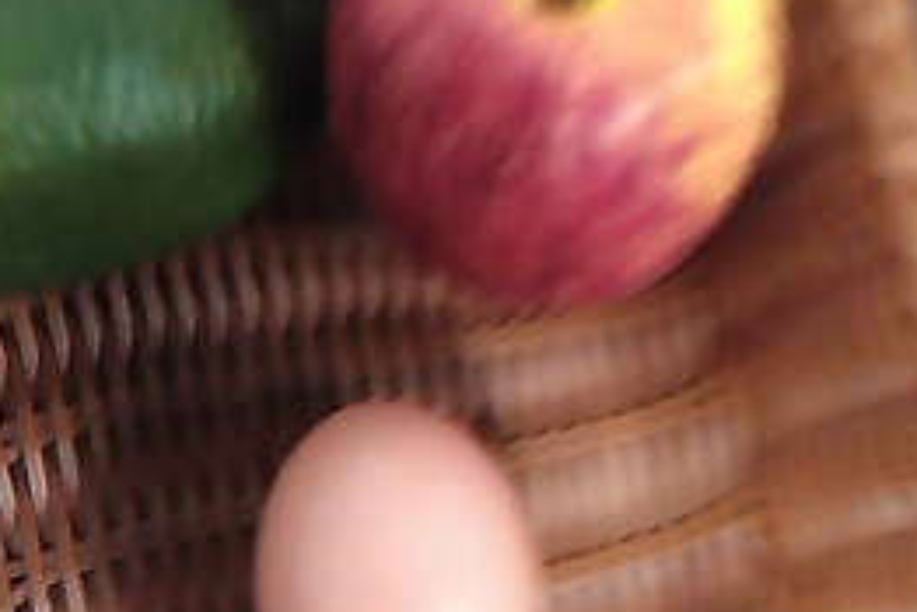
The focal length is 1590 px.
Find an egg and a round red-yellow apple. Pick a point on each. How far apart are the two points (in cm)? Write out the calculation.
Egg: pixel (400, 592), depth ≈ 23.6 cm
Round red-yellow apple: pixel (558, 15), depth ≈ 22.3 cm
Difference across the image ≈ 8.6 cm
Depth difference = 23.6 - 22.3 = 1.3 cm
Distance = sqrt(difference across the image^2 + depth difference^2) = sqrt(8.6^2 + 1.3^2) = 8.7 cm
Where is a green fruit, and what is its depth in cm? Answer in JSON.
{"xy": [29, 103], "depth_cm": 22.5}
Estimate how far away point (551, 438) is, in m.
0.283
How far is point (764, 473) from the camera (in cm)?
28.5
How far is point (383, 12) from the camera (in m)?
0.222
